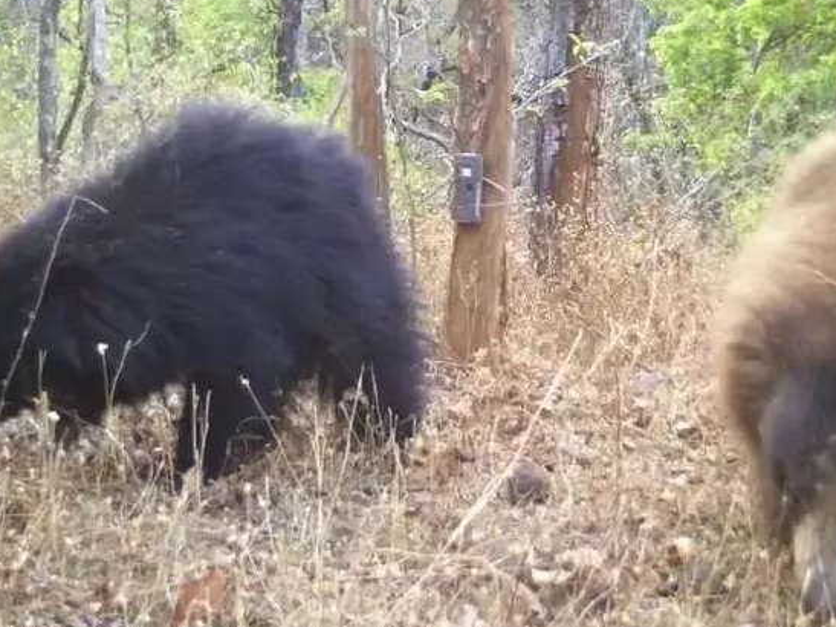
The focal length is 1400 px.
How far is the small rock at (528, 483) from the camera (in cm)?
537.9
